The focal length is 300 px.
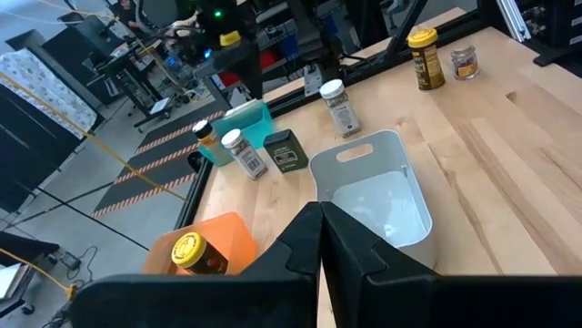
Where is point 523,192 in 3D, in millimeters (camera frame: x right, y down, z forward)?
(279, 31, 354)

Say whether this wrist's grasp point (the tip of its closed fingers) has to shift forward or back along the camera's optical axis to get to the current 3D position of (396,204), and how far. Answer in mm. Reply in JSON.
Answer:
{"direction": "forward", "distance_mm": 317}

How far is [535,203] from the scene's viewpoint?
0.338m

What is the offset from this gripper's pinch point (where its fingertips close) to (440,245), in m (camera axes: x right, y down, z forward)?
(0.169, 0.076, 0.246)

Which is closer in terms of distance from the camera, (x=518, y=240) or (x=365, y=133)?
(x=518, y=240)

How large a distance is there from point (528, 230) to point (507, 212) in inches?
1.18

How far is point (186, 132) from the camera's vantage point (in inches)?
134.29

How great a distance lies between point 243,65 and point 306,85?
15.61 inches

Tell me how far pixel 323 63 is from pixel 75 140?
5636mm

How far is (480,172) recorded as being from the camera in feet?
1.313

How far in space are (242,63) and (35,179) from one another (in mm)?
4978

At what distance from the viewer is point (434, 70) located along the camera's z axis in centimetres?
55.1

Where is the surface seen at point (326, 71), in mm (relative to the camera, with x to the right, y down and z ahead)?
(84, -238, 735)

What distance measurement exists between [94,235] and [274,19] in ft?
8.621

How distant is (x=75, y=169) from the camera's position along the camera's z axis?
4532mm

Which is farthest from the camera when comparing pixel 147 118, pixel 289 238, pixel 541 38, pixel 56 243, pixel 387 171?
pixel 147 118

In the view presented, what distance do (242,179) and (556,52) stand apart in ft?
2.042

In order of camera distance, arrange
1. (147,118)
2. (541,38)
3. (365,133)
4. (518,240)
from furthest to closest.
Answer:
(147,118), (541,38), (365,133), (518,240)

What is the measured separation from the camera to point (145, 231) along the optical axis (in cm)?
230.5

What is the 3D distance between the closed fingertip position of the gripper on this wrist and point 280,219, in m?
0.416

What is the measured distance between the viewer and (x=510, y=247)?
31.9 centimetres

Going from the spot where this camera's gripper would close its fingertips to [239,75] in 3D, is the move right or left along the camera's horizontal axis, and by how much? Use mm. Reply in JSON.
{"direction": "left", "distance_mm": 90}

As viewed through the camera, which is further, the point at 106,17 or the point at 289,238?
the point at 106,17

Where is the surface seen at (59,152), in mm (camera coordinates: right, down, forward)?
(-3624, -221, 4521)

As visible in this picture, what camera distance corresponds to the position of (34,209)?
385.3cm

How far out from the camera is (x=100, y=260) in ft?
7.702

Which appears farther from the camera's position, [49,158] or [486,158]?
[49,158]
